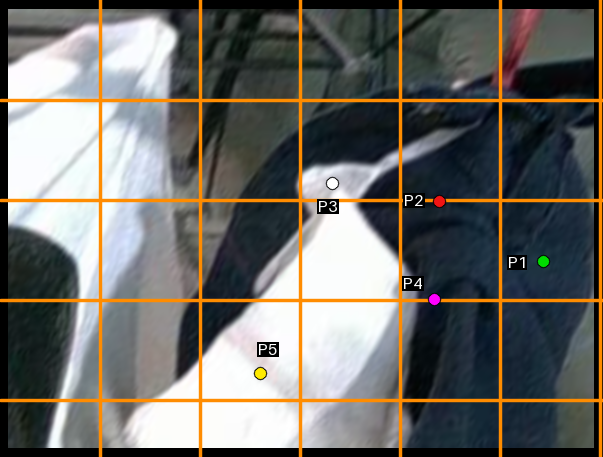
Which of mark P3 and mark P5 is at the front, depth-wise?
mark P5
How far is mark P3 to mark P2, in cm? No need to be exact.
5 centimeters
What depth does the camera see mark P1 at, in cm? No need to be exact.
35 centimeters
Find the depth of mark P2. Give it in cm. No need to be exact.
33 centimeters
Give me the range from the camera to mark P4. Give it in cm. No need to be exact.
30 centimeters
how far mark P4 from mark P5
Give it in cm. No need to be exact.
6 centimeters
